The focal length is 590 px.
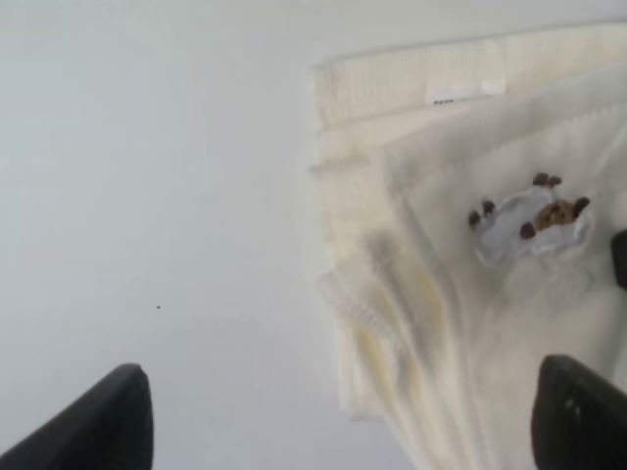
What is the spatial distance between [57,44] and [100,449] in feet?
0.592

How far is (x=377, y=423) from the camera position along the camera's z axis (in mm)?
252

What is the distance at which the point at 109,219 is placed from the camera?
242mm

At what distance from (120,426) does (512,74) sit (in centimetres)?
17.9

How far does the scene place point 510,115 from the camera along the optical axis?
0.217 metres

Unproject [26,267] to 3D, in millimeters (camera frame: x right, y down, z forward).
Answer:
(-122, 12, 250)

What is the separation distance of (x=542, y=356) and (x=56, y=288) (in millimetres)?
198

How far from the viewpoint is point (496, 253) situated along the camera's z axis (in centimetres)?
22.6

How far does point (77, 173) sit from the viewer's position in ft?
0.782

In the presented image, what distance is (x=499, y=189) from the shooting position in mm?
223

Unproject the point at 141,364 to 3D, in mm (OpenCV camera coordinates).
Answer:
(-76, 54, 256)

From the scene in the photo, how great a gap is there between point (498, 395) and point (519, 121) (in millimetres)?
106

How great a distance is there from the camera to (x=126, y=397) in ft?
0.353

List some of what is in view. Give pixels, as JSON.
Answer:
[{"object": "cream towel", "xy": [470, 284]}]

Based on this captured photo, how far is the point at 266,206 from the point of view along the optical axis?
0.235 meters
